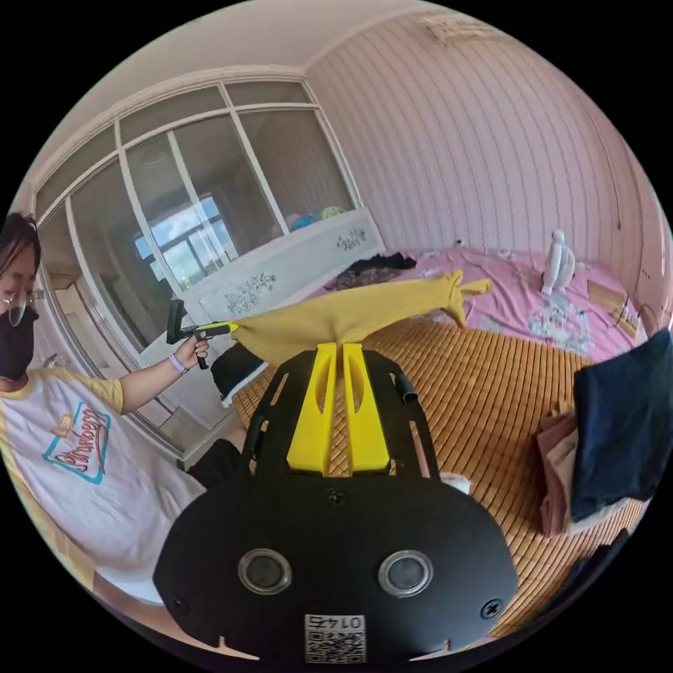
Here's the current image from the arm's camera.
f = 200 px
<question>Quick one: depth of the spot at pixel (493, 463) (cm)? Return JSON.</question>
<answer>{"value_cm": 32.3}</answer>
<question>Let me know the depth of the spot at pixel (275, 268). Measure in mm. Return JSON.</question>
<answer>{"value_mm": 1408}</answer>
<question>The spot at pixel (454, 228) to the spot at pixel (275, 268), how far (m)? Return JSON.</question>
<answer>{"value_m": 1.571}</answer>
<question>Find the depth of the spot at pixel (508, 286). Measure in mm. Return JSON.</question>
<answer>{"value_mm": 789}</answer>
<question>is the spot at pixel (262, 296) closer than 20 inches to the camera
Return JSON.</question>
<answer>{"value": false}</answer>
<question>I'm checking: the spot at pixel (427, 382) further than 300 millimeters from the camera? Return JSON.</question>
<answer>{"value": true}</answer>
